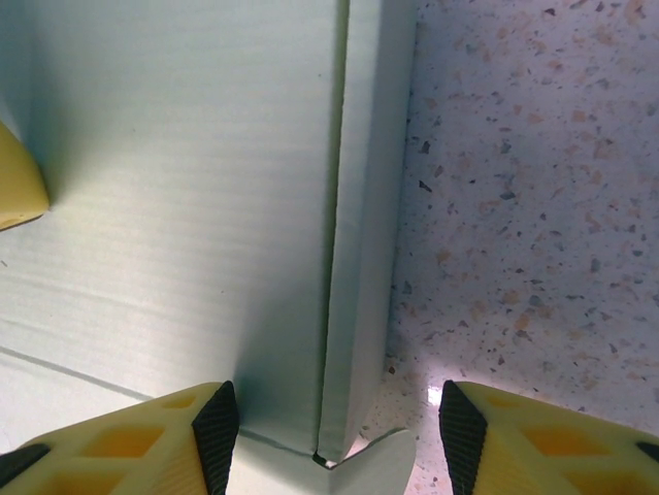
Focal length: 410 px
### How far is the spot at pixel (579, 24) located from the spot at pixel (507, 164)?
A: 28 centimetres
B: 14 centimetres
C: 7 centimetres
D: 3 centimetres
D

### Camera distance of the spot at pixel (389, 468)?
A: 7 centimetres
B: 5 centimetres
C: 16 centimetres
D: 11 centimetres
D

### Say the depth of the spot at pixel (507, 164).
A: 10 centimetres
B: 15 centimetres
C: 24 centimetres
A

### Find the depth of the spot at pixel (471, 25).
A: 10 centimetres
B: 21 centimetres
C: 46 centimetres
D: 5 centimetres
A

### Not the pixel distance, the real one: how far is the spot at pixel (389, 468) from the spot at pixel (395, 129)?
A: 2 centimetres
B: 4 centimetres
C: 17 centimetres
D: 9 centimetres
D

